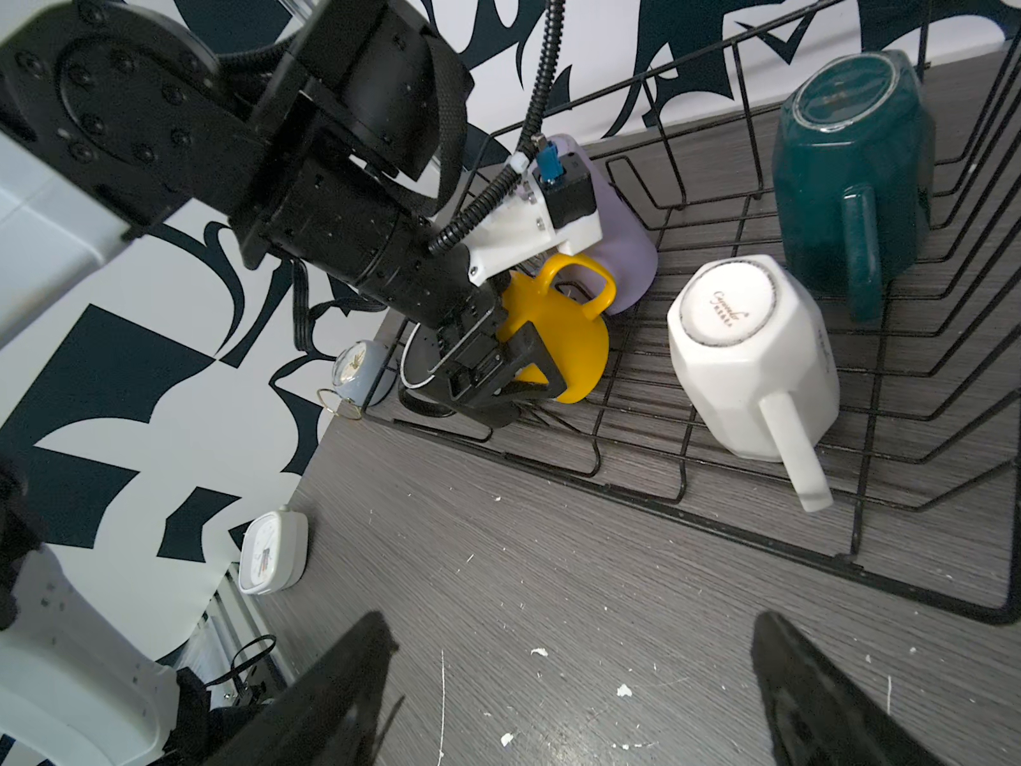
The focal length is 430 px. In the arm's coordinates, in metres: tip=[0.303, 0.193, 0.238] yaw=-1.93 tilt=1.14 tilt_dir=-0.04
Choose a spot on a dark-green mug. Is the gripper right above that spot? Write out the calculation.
Dark-green mug: pixel (857, 129)
Where the gripper would land: (780, 661)
Offset right in the picture ≈ 0.117 m
Offset up in the picture ≈ 0.204 m
Picture right, in the arm's axes = (cos(yaw), sin(yaw)) = (cos(-1.93), sin(-1.93)) = (-0.352, -0.936)
Picture up, in the arm's axes = (-sin(yaw), cos(yaw)) = (0.936, -0.352)
Move = offset right × picture right + offset up × picture up = 0.117 × (-0.352, -0.936) + 0.204 × (0.936, -0.352) = (0.150, -0.181) m
New position = tip + move = (0.303, 0.193) + (0.150, -0.181) = (0.453, 0.012) m
Distance to move = √(0.150² + (-0.181)²) = 0.235 m
Lined up (within 0.02 m)? 0.235 ≥ 0.02, so no
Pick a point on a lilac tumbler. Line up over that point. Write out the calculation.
Lilac tumbler: pixel (623, 251)
Where the gripper would land: (780, 661)
Offset right in the picture ≈ -0.037 m
Offset up in the picture ≈ 0.275 m
Picture right, in the arm's axes = (cos(yaw), sin(yaw)) = (cos(-1.93), sin(-1.93)) = (-0.352, -0.936)
Picture up, in the arm's axes = (-sin(yaw), cos(yaw)) = (0.936, -0.352)
Move = offset right × picture right + offset up × picture up = -0.037 × (-0.352, -0.936) + 0.275 × (0.936, -0.352) = (0.270, -0.062) m
New position = tip + move = (0.303, 0.193) + (0.270, -0.062) = (0.573, 0.131) m
Distance to move = √(0.270² + (-0.062)²) = 0.277 m
Lined up before moving (within 0.02 m)? 0.277 ≥ 0.02, so no
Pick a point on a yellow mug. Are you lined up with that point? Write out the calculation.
Yellow mug: pixel (568, 323)
Where the gripper would land: (780, 661)
Offset right in the picture ≈ -0.077 m
Offset up in the picture ≈ 0.204 m
Picture right, in the arm's axes = (cos(yaw), sin(yaw)) = (cos(-1.93), sin(-1.93)) = (-0.352, -0.936)
Picture up, in the arm's axes = (-sin(yaw), cos(yaw)) = (0.936, -0.352)
Move = offset right × picture right + offset up × picture up = -0.077 × (-0.352, -0.936) + 0.204 × (0.936, -0.352) = (0.218, 0.000) m
New position = tip + move = (0.303, 0.193) + (0.218, 0.000) = (0.521, 0.193) m
Distance to move = √(0.218² + 0.000²) = 0.218 m
Lined up (within 0.02 m)? 0.218 ≥ 0.02, so no
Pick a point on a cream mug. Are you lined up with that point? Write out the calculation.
Cream mug: pixel (747, 330)
Where the gripper would land: (780, 661)
Offset right in the picture ≈ 0.044 m (as if seen from straight overhead; perspective puts the point's pixel left of the landing spot)
Offset up in the picture ≈ 0.119 m
Picture right, in the arm's axes = (cos(yaw), sin(yaw)) = (cos(-1.93), sin(-1.93)) = (-0.352, -0.936)
Picture up, in the arm's axes = (-sin(yaw), cos(yaw)) = (0.936, -0.352)
Move = offset right × picture right + offset up × picture up = 0.044 × (-0.352, -0.936) + 0.119 × (0.936, -0.352) = (0.096, -0.083) m
New position = tip + move = (0.303, 0.193) + (0.096, -0.083) = (0.399, 0.110) m
Distance to move = √(0.096² + (-0.083)²) = 0.127 m
Lined up (within 0.02 m)? 0.127 ≥ 0.02, so no
